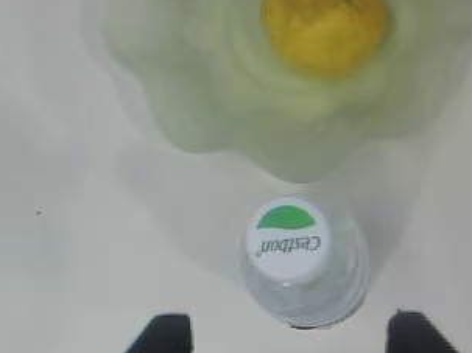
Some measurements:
### How far away from the viewer does the bottle cap sit? In millimetres, please.
Looks like 278 mm.

### How wide should I open the fingers to get around the bottle cap? In millimetres, please.
It measures about 31 mm.

### The bottle cap located at (287,243) to the yellow pear located at (324,17), how far? In millimetres, please.
My estimate is 177 mm.

### Give me the range from the camera to the yellow pear. In millimetres, please.
The camera is 416 mm from the yellow pear.

